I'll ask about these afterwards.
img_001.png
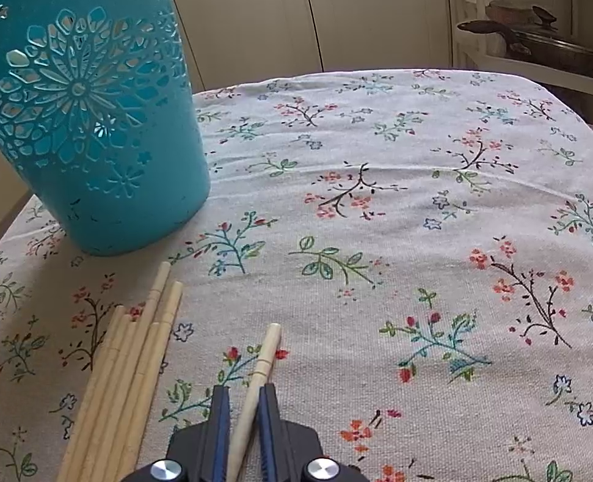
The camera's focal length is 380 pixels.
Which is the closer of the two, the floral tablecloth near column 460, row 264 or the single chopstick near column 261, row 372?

the single chopstick

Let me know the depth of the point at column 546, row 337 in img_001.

about 12.2 cm

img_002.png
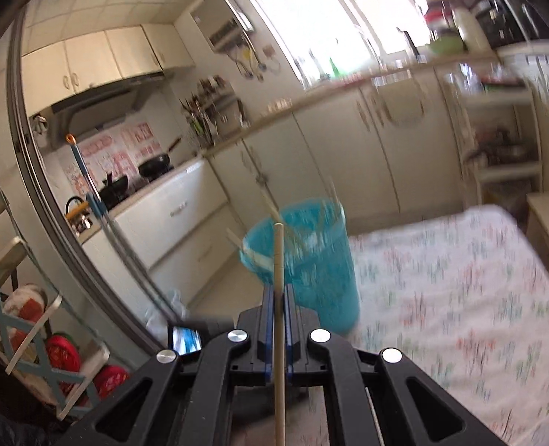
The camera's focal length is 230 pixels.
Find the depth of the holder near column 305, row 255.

about 21.5 cm

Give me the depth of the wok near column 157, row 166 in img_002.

about 145.6 cm

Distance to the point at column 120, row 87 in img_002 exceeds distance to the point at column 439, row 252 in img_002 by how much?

about 77.0 cm

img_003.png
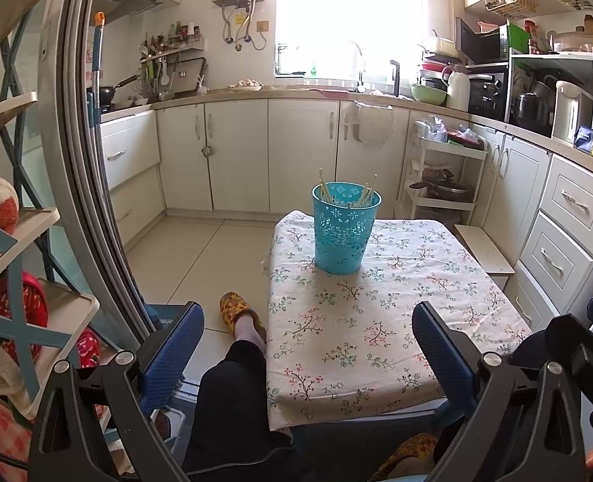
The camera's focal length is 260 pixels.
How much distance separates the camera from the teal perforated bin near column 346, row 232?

about 46.3 cm

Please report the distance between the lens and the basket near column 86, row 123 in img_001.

about 14.3 cm

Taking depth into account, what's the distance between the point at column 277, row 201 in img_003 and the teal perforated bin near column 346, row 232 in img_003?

about 108.4 cm

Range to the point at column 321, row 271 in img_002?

about 22.9 cm

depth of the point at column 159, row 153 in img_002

about 180.9 cm

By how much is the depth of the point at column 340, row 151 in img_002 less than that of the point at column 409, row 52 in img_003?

28.9 cm

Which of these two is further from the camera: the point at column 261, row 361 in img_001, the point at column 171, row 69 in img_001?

the point at column 171, row 69 in img_001

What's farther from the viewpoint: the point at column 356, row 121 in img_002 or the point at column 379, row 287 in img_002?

the point at column 356, row 121 in img_002

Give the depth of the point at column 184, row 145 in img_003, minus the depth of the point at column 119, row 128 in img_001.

120.8 cm

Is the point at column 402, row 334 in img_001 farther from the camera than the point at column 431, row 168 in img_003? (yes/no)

no

